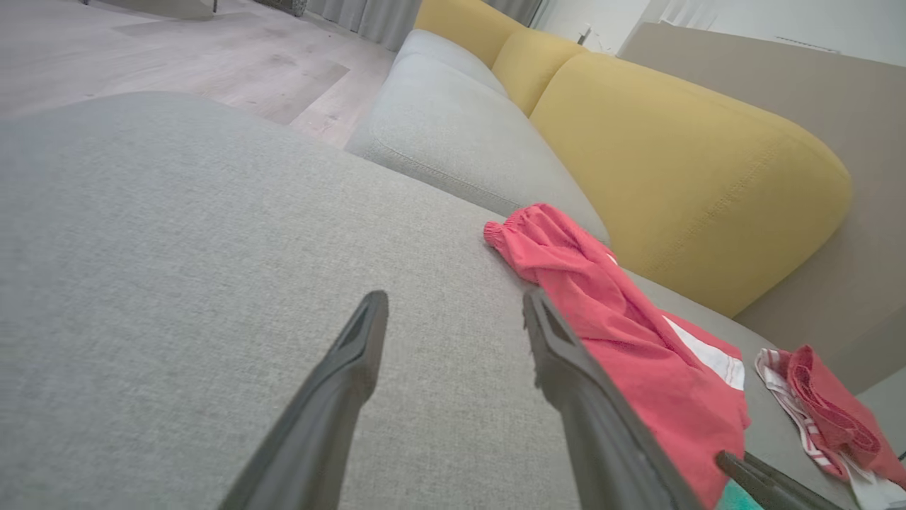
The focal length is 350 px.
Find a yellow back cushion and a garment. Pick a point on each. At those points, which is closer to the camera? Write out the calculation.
Yellow back cushion: pixel (715, 186), depth ~ 60.9 cm
Garment: pixel (681, 388), depth ~ 23.7 cm
Compare the depths: 23.7 < 60.9
Answer: garment
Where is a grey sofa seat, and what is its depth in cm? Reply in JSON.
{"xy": [202, 232], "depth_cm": 21.5}
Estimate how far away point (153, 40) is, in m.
1.230
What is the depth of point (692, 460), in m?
0.215
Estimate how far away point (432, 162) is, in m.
0.589
